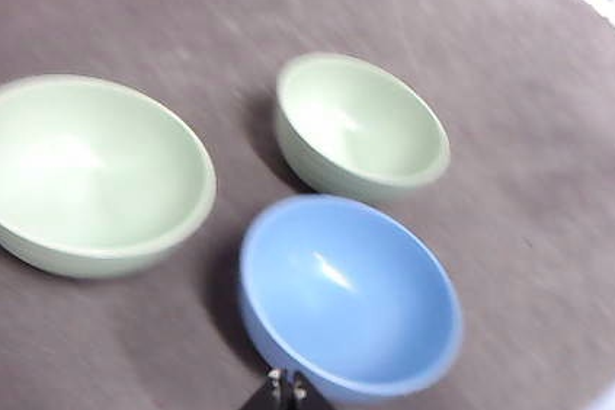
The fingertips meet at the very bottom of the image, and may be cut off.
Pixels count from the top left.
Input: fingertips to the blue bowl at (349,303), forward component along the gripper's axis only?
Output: Around 28.7 cm forward.
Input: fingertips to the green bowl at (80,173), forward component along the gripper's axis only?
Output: Around 30.4 cm forward.
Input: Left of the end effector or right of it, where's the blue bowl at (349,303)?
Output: right
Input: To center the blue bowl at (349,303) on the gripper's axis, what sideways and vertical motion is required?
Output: It's 4.2 cm right and 10.8 cm down in the gripper's frame.
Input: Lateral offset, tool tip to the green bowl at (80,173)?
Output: Roughly 13.3 cm left.
